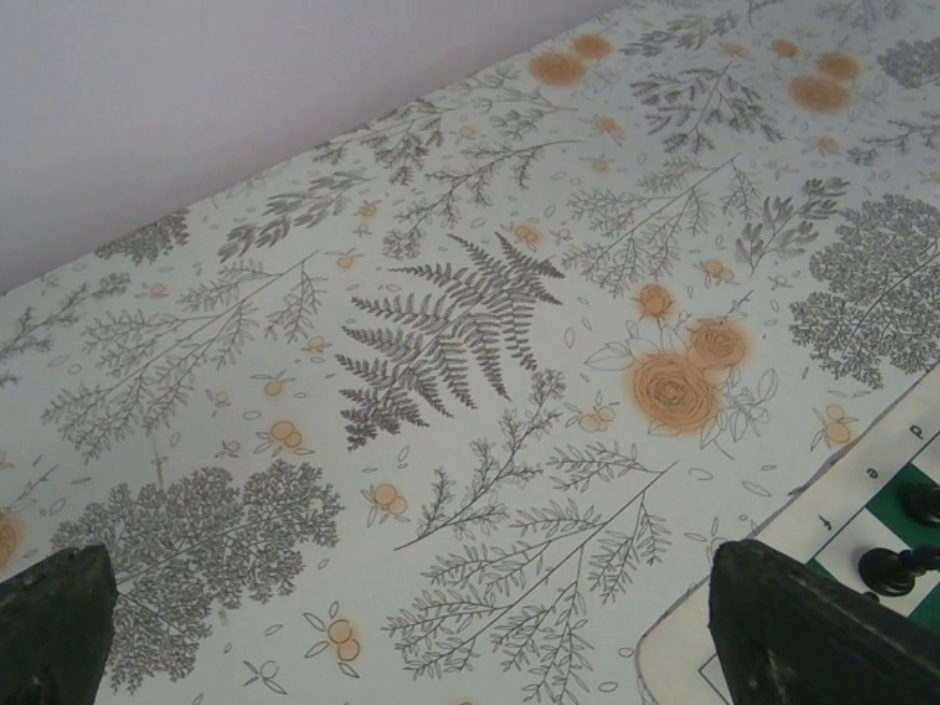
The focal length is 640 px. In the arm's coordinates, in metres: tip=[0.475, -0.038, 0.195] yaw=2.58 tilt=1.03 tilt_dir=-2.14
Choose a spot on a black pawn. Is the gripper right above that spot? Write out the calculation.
Black pawn: at (889, 569)
Spot straight below the gripper: (414, 699)
Error right in the picture ≈ 0.197 m
Error up in the picture ≈ 0.045 m
Picture right, in the arm's axes = (cos(yaw), sin(yaw)) = (cos(2.58), sin(2.58)) = (-0.846, 0.533)
Picture up, in the arm's axes = (-sin(yaw), cos(yaw)) = (-0.533, -0.846)
Move = error right · picture right + error up · picture up = 0.197 · (-0.846, 0.533) + 0.045 · (-0.533, -0.846) = (-0.191, 0.067) m
Target = tip + move = (0.475, -0.038) + (-0.191, 0.067) = (0.284, 0.029) m
Length of the move = √((-0.191)² + 0.067²) = 0.202 m
Lined up (within 0.02 m)? 0.202 ≥ 0.02, so no
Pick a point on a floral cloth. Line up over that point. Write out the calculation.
Floral cloth: at (413, 400)
Spot straight below the gripper: (414, 699)
Error right in the picture ≈ 0.002 m
Error up in the picture ≈ 0.132 m
Picture right, in the arm's axes = (cos(yaw), sin(yaw)) = (cos(2.58), sin(2.58)) = (-0.846, 0.533)
Picture up, in the arm's axes = (-sin(yaw), cos(yaw)) = (-0.533, -0.846)
Move = error right · picture right + error up · picture up = 0.002 · (-0.846, 0.533) + 0.132 · (-0.533, -0.846) = (-0.072, -0.111) m
Target = tip + move = (0.475, -0.038) + (-0.072, -0.111) = (0.403, -0.149) m
Length of the move = √((-0.072)² + (-0.111)²) = 0.132 m
Lined up before the move (within 0.02 m)? 0.132 ≥ 0.02, so no
